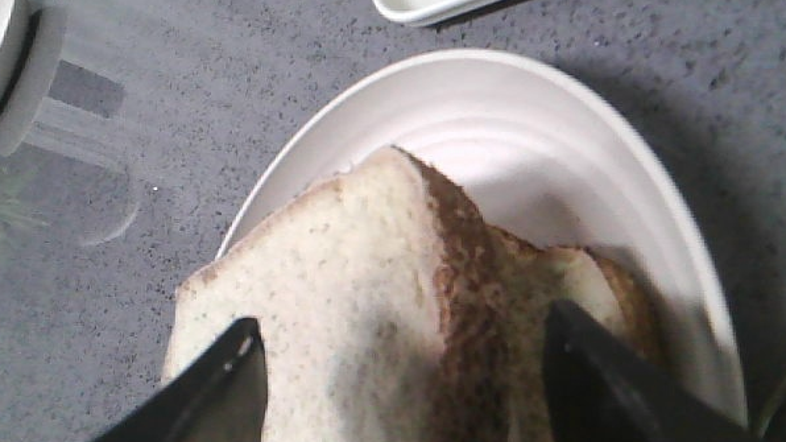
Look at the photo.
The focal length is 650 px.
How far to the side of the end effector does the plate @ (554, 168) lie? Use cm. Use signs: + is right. 3.6
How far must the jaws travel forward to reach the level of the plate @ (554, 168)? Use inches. 2.2
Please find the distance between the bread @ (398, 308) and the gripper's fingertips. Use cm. 1.0
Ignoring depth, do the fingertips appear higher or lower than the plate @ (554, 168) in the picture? lower
